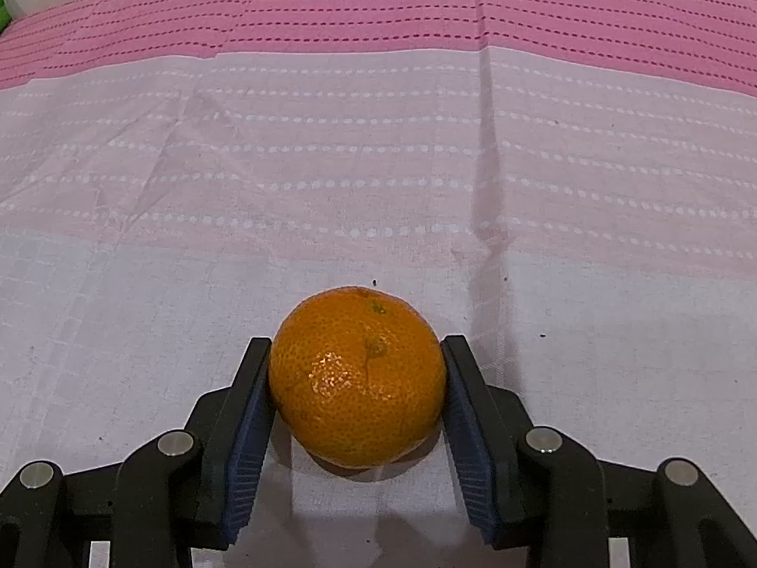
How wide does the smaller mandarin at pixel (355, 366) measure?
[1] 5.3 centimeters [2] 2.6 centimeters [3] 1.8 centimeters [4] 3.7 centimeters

[4] 3.7 centimeters

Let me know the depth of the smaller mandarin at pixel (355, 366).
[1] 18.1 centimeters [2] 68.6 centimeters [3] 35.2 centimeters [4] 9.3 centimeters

[4] 9.3 centimeters

